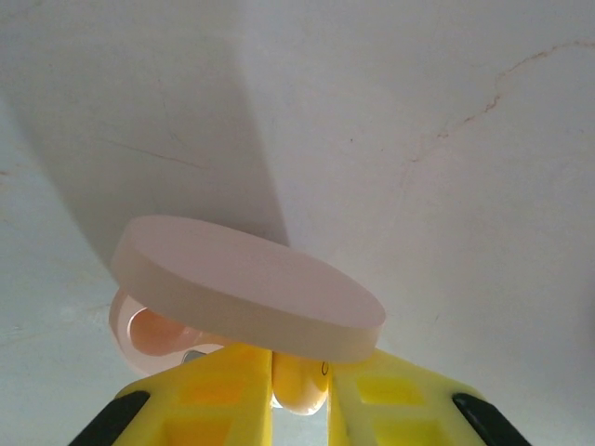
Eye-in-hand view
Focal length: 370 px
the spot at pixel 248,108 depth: 10.3 centimetres
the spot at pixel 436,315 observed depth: 13.2 centimetres
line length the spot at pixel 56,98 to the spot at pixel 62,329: 6.7 centimetres
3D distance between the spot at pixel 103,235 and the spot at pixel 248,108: 5.5 centimetres
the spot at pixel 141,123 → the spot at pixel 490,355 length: 14.8 centimetres
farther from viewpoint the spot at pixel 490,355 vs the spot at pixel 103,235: The spot at pixel 490,355
